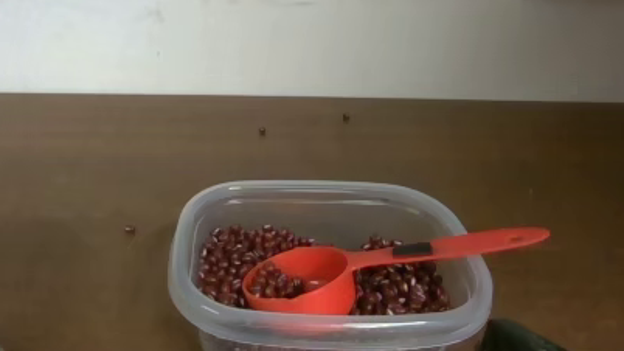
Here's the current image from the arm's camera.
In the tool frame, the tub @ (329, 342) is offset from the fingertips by 4 centimeters right, 10 centimeters down and 10 centimeters forward.
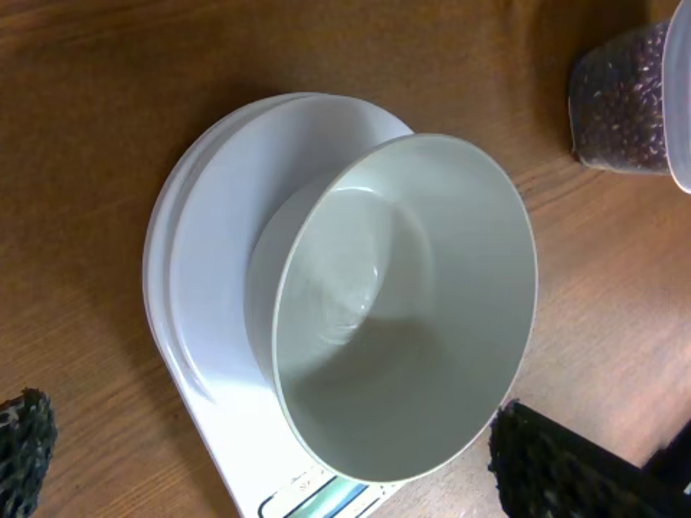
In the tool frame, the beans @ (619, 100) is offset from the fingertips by 21 centimeters right, 4 centimeters up and 23 centimeters forward.
